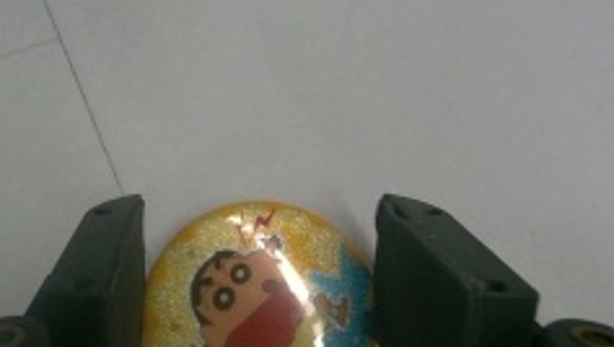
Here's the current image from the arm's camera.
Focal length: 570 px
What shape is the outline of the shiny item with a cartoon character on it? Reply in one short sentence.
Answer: Its visible edge is rounded, like part of a circle.
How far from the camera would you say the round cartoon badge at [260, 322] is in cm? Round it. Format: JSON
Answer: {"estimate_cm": 8}
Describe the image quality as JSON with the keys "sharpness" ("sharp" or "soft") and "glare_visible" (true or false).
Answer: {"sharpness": "soft", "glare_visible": true}
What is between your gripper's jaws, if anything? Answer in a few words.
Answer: A glossy yellow cartoon badge
